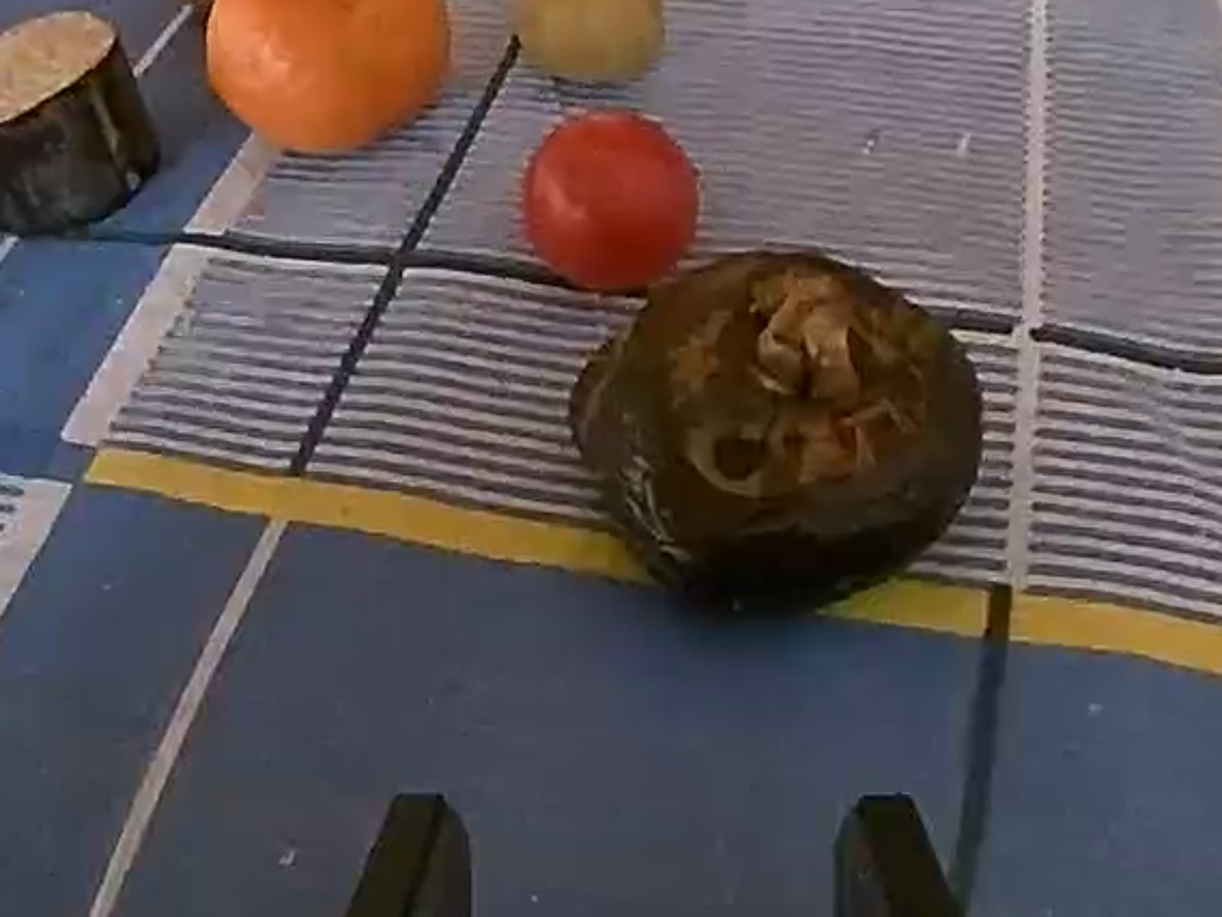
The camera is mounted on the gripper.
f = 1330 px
Q: Compared with 0.019m, is the dark round wrinkled fruit at column 779, row 427 wider?
A: Yes
Q: Within the camera frame, is the red tomato at column 612, row 194 situated up or down from the dark round wrinkled fruit at column 779, row 427?
A: up
